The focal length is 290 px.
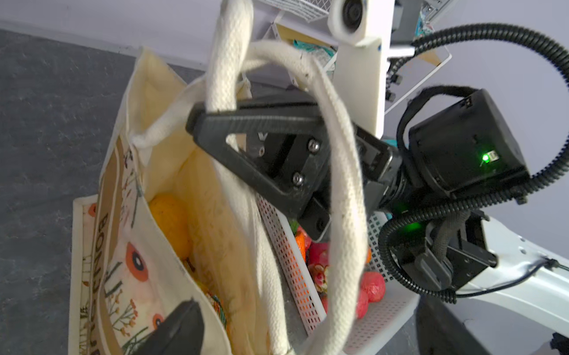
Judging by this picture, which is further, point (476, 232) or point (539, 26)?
point (539, 26)

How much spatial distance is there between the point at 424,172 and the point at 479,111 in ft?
0.182

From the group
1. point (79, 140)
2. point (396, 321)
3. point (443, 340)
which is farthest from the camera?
point (396, 321)

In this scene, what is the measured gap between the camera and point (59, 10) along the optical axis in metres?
0.531

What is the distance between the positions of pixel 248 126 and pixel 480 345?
120 millimetres

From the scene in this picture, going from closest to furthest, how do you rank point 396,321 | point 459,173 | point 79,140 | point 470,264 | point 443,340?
point 443,340, point 459,173, point 470,264, point 79,140, point 396,321

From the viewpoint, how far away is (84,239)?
435 millimetres

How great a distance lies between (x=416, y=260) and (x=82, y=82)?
0.589 meters

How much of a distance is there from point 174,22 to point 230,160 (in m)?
0.581

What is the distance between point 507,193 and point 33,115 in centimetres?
61.1

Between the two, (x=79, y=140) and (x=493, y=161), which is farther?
(x=79, y=140)

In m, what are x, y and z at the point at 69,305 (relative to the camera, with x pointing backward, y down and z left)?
(-0.399, 0.146, 0.264)

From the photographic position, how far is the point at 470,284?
0.256m

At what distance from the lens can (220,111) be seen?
0.147 m

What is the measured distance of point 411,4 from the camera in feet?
0.518

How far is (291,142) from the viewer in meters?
0.188

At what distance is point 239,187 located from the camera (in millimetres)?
176

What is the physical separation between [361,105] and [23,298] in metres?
0.441

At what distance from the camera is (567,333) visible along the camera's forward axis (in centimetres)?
26.9

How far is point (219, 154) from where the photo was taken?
154 millimetres

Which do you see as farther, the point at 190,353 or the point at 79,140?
the point at 79,140

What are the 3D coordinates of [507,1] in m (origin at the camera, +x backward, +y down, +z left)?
(-0.661, -0.405, -0.552)

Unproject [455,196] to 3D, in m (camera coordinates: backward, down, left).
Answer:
(-0.228, 0.013, -0.136)
